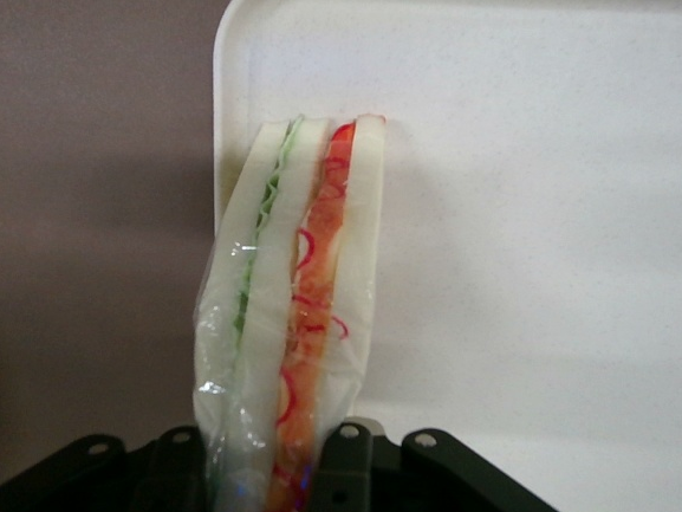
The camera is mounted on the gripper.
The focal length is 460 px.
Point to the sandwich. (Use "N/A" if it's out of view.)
(298,317)
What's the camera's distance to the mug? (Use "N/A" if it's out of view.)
N/A
